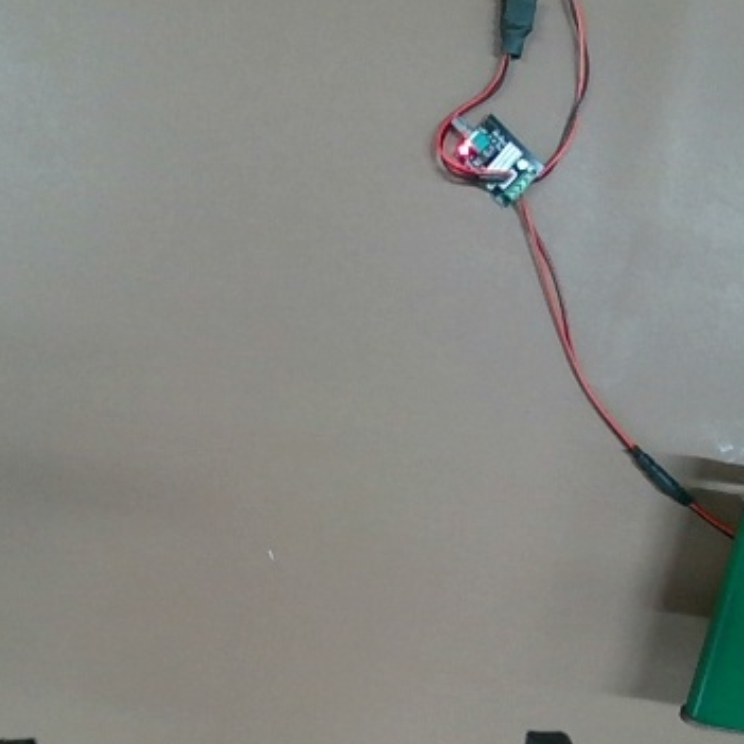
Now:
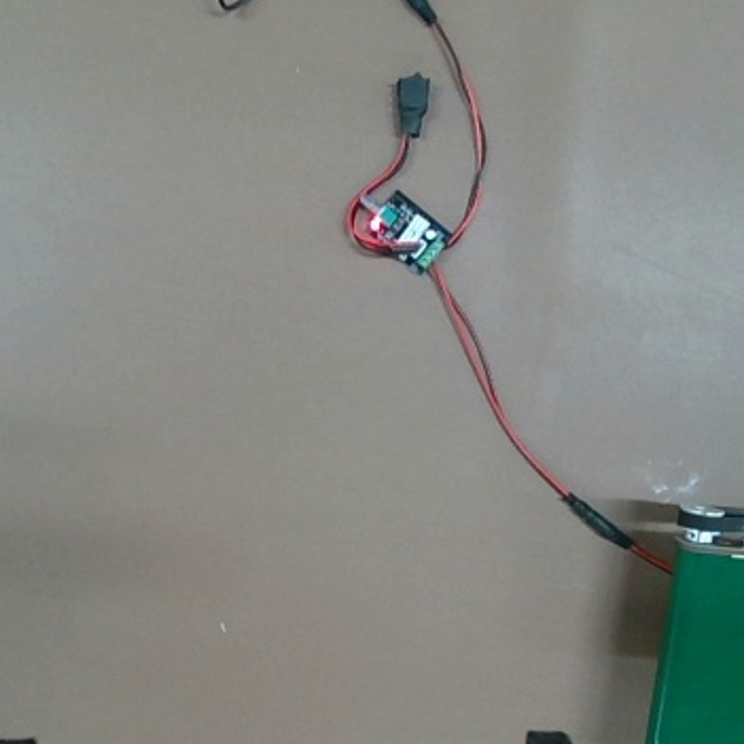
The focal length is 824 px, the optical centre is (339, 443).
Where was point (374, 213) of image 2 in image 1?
[464, 136]
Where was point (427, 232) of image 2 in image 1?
[518, 161]
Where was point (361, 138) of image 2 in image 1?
[458, 55]
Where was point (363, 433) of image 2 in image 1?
[431, 367]
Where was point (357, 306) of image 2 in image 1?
[437, 234]
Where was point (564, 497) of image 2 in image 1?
[629, 448]
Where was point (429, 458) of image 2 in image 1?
[495, 399]
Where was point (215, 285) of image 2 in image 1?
[291, 200]
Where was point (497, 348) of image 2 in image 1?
[576, 290]
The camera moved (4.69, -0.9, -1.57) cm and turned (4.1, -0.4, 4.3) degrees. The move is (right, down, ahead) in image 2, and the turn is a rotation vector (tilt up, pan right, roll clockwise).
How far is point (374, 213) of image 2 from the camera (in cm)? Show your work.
In image 1: (464, 136)
Lens distortion: small
Corrected for the turn = (464, 136) rotated by (-4.1, 0.4, -4.3) degrees = (446, 193)
Shift in x = 446 − 374 = 72 px
Pixels from centre = 446 − 339 = 107 px
Depth = (focal length × move right − pixels from centre × move ahead) ÷ shift = (824 × 4.69 − 107 × (-1.57)) ÷ 72 = (3864.56 − (-167.99)) ÷ 72 = 4032.55 ÷ 72 = 56.0 cm
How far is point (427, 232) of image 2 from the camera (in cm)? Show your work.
In image 1: (518, 161)
Lens distortion: small
Corrected for the turn = (518, 161) rotated by (-4.1, 0.4, -4.3) degrees = (501, 213)
Shift in x = 501 − 427 = 74 px
Pixels from centre = 501 − 339 = 162 px
Depth = (focal length × move right − pixels from centre × move ahead) ÷ shift = (824 × 4.69 − 162 × (-1.57)) ÷ 74 = (3864.56 − (-254.34)) ÷ 74 = 4118.9 ÷ 74 = 55.7 cm
